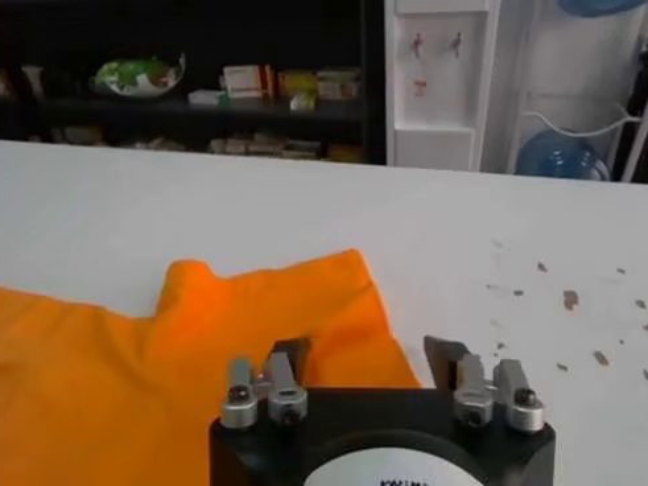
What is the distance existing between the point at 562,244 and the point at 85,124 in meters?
2.35

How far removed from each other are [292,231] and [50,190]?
10.30 inches

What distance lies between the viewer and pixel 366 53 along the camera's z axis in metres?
1.28

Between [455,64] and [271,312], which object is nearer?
[271,312]

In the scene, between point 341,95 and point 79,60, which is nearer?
point 341,95

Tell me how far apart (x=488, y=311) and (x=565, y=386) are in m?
0.06

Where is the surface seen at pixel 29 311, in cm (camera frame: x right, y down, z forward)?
(-19.0, 4.4, 29.1)

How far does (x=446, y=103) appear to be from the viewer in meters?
1.27

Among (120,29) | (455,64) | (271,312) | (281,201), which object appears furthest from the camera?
(120,29)

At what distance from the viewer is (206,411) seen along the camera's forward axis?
0.22m

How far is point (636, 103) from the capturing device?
4.295 ft

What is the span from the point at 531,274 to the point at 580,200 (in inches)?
4.21

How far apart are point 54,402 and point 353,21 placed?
153.3 centimetres

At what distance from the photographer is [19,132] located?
2377 millimetres

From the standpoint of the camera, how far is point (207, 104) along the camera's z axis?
1.63 m

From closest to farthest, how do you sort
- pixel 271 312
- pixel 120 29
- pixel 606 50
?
pixel 271 312 < pixel 606 50 < pixel 120 29

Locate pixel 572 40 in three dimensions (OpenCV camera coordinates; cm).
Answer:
(78.8, -64.3, 134.4)

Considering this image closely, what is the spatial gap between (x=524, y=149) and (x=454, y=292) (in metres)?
1.40

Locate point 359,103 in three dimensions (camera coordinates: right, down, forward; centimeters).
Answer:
(12.7, -48.8, 153.2)

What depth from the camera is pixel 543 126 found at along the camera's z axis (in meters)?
1.49

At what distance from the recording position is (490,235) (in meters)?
0.31

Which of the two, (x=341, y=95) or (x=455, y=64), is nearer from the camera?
(x=455, y=64)

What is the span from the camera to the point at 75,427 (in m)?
0.22
